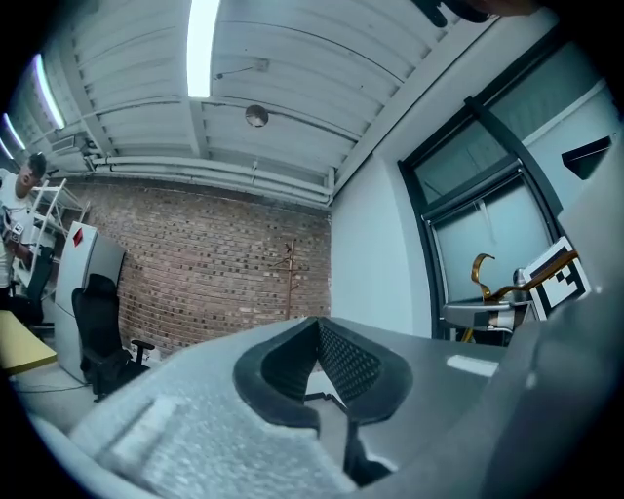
* **Distance (the coat rack at 290,279, point 376,240):** 0.78 metres.
* **measured depth of point 436,305:** 0.83 metres.
